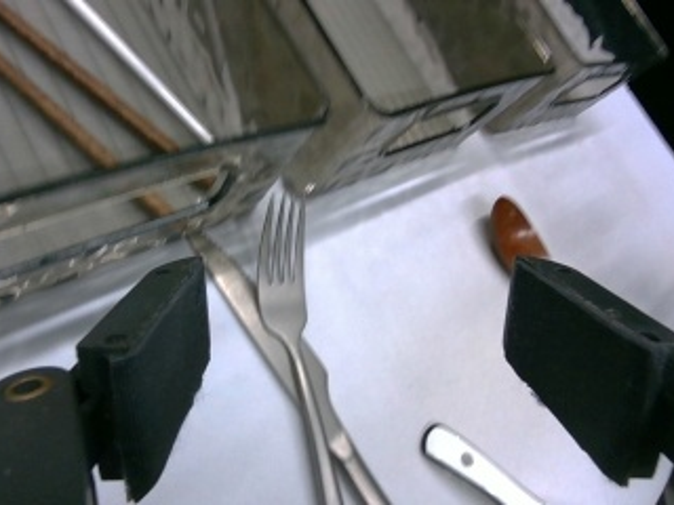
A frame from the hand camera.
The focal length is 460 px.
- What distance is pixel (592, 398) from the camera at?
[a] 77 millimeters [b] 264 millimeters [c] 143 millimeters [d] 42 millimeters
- a
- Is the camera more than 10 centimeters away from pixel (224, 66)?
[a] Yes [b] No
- a
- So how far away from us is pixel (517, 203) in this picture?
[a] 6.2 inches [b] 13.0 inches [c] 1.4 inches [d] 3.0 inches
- b
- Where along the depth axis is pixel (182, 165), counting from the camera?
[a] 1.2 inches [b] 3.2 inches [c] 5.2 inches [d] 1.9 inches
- c
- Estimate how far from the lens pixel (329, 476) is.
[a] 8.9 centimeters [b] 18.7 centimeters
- b
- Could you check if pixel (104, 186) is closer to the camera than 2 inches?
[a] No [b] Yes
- a
